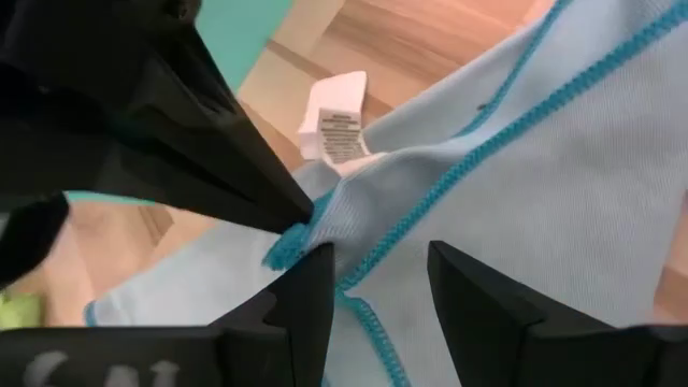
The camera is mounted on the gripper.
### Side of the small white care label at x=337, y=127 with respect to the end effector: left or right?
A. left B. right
A.

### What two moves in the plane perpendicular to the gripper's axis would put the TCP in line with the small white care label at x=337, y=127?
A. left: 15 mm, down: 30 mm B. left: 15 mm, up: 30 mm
B.

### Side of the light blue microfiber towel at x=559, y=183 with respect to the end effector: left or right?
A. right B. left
A.

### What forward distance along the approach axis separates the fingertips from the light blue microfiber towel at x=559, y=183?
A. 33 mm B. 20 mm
B.

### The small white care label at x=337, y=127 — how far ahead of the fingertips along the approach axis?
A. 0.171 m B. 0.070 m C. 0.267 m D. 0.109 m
B.

